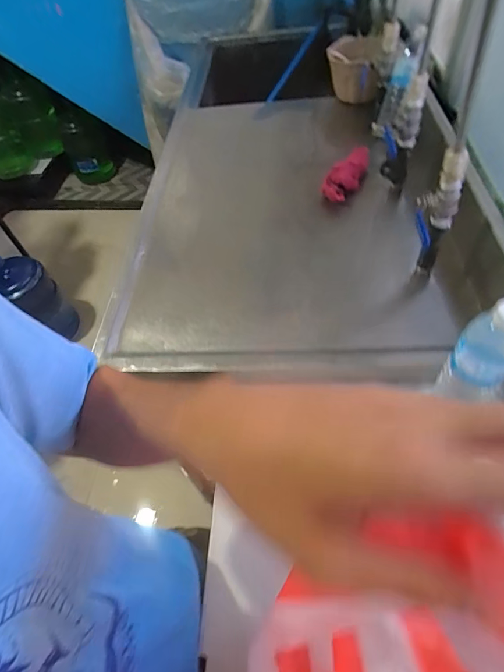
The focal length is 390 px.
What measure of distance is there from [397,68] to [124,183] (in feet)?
6.652

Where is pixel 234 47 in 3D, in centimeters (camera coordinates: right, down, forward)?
(-6.2, -100.3, 136.2)

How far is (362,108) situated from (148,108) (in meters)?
1.071

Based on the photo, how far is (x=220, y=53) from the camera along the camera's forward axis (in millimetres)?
1411

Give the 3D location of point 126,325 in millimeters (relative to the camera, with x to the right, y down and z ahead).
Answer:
(-215, -17, 667)

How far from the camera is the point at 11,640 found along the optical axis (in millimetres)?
185

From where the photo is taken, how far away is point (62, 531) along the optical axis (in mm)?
233

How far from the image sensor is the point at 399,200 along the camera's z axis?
0.827 meters

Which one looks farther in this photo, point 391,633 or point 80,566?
point 80,566

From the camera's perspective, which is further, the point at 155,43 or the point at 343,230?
the point at 155,43

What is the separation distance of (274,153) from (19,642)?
1279mm

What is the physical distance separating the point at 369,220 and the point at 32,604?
3.155ft

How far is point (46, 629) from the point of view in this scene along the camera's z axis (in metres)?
0.209

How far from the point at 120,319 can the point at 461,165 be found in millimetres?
555

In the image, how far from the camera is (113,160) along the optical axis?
2.327 m

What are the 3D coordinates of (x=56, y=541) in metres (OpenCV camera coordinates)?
(-0.112, 0.118, 0.224)

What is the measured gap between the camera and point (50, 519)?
223mm

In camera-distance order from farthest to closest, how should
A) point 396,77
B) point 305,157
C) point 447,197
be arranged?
point 305,157 → point 396,77 → point 447,197

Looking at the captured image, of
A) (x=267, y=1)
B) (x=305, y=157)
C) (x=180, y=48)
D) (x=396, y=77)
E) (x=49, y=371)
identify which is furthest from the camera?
(x=180, y=48)

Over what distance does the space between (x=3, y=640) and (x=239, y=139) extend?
1.361 m

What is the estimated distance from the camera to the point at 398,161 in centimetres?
78.1

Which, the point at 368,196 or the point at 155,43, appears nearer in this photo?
the point at 368,196

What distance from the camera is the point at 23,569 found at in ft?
0.641
